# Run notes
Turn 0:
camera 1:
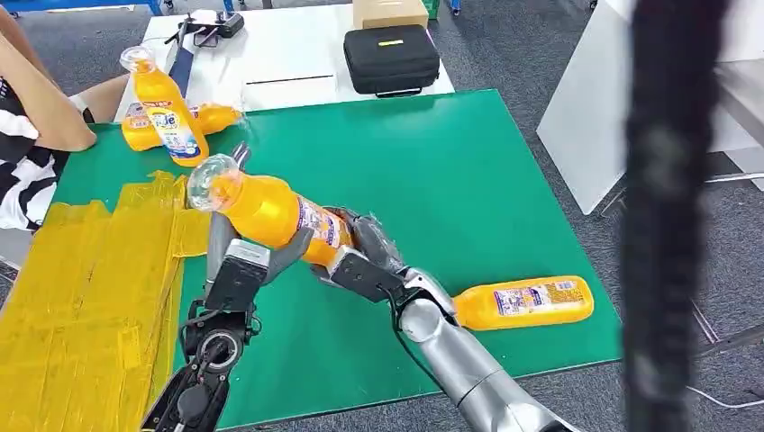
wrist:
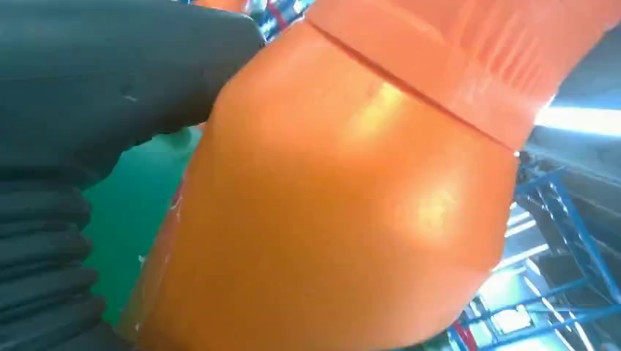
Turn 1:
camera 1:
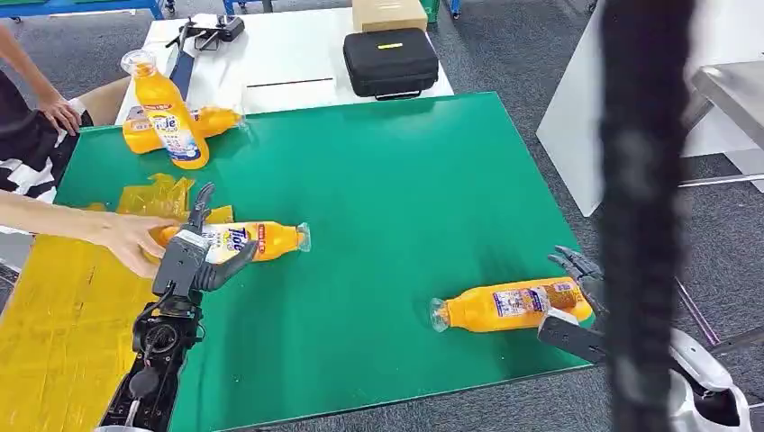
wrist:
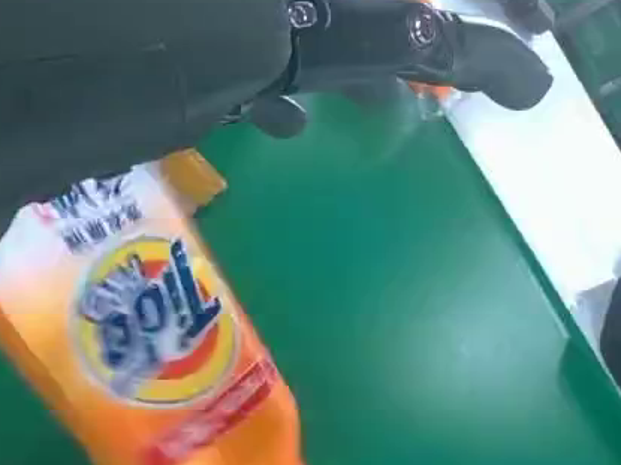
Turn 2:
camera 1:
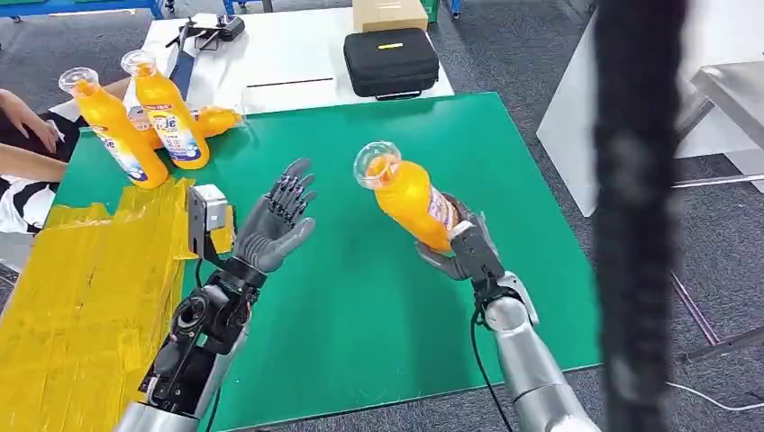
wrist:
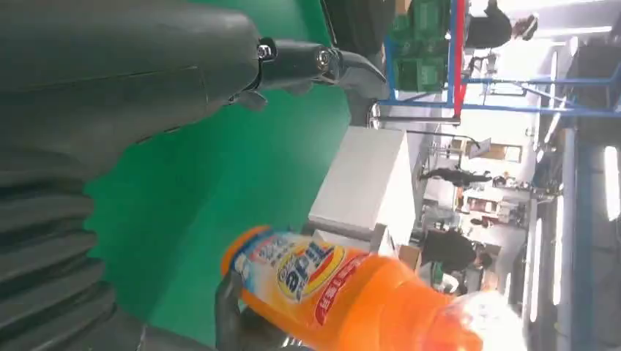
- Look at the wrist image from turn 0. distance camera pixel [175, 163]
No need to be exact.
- Approximately 59 cm
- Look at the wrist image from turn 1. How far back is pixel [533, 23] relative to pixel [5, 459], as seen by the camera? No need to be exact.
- Approximately 70 cm
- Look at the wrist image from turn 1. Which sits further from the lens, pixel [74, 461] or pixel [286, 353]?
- Pixel [286, 353]
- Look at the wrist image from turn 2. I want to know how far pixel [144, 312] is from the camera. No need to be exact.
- Approximately 37 cm
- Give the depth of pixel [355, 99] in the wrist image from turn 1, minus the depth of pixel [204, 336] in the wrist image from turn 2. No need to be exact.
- 11 cm
